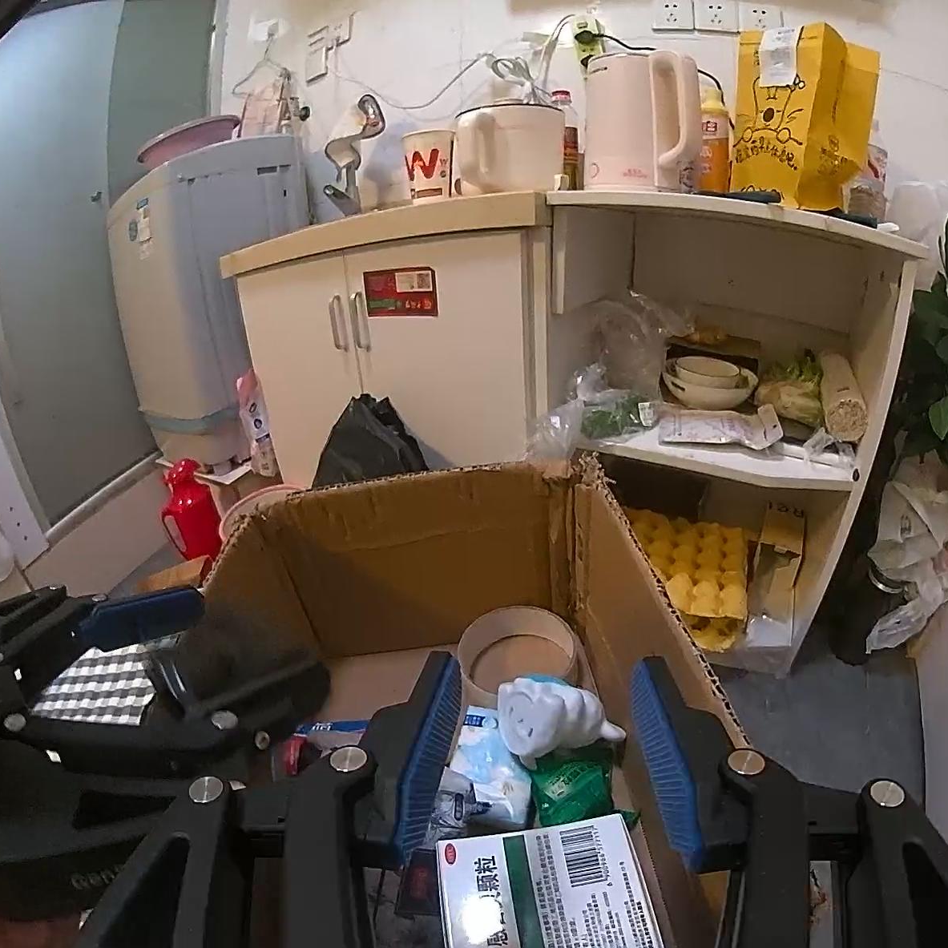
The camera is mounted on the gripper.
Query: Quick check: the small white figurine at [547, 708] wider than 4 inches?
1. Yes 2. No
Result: 2
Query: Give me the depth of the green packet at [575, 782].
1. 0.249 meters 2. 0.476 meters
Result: 1
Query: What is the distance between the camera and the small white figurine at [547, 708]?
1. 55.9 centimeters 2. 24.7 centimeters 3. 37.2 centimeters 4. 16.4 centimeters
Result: 2
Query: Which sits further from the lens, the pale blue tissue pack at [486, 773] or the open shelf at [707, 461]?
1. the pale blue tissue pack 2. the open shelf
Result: 2
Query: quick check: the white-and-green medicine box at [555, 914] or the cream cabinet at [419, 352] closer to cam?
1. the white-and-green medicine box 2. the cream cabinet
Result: 1
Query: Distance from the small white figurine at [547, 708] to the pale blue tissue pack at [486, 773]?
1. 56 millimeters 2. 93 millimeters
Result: 1
